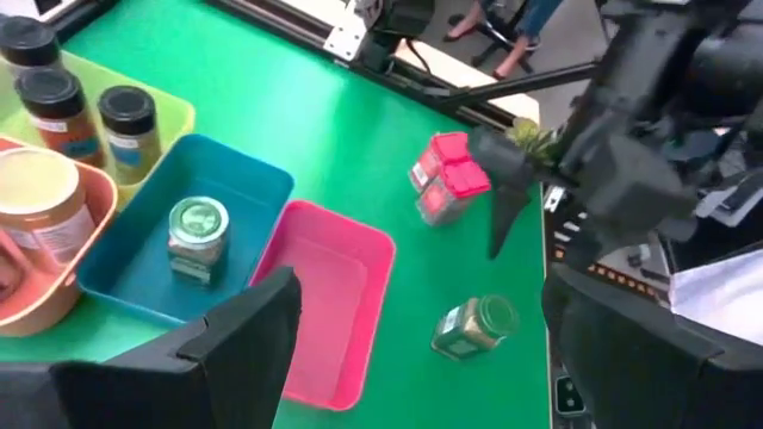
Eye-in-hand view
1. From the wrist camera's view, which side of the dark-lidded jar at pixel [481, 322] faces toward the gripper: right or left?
left
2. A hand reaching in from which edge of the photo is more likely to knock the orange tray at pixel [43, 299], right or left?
left
